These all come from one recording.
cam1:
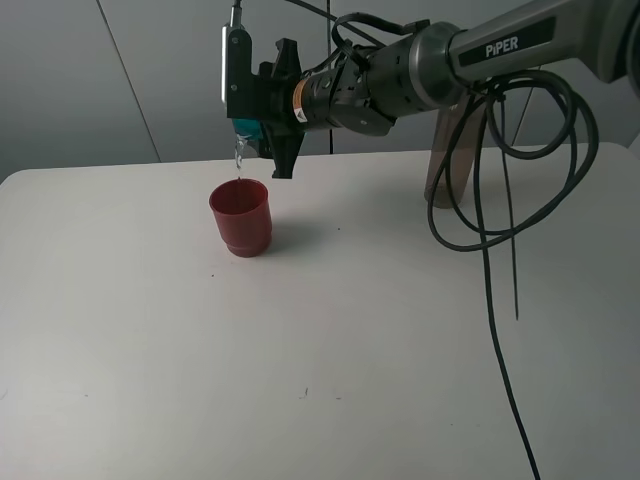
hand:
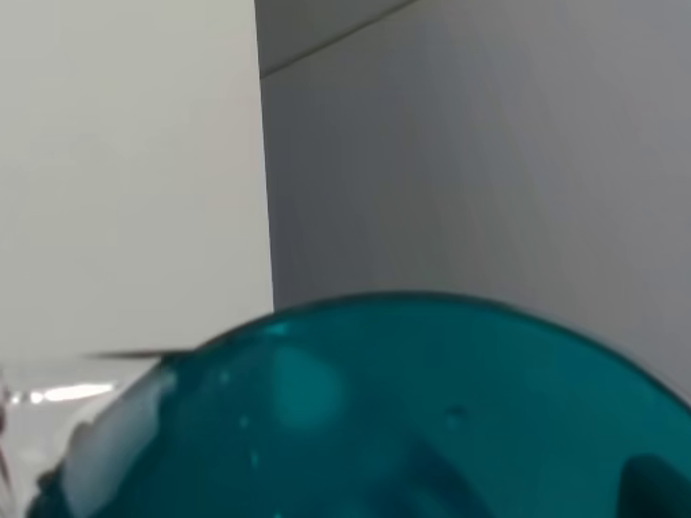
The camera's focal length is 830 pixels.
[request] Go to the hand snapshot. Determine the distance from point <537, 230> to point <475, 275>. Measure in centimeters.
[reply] 3.8 cm
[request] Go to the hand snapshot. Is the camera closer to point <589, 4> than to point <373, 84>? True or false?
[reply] true
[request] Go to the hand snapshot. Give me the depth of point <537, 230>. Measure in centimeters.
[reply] 38.7 cm
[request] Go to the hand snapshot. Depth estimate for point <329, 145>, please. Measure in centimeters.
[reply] 46.7 cm
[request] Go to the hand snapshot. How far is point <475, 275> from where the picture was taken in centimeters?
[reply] 40.4 cm
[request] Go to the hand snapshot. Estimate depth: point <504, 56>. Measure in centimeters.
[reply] 40.8 cm
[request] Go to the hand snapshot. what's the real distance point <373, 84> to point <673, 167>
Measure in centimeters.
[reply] 17.0 cm
